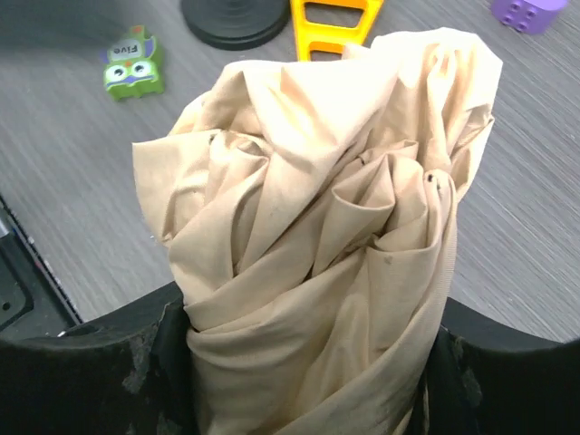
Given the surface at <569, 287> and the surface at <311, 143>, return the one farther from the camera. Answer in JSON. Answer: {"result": "surface at <569, 287>"}
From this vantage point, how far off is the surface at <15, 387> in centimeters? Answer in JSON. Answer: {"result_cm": 4.6}
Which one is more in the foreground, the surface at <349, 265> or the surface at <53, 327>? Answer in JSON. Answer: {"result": "surface at <349, 265>"}
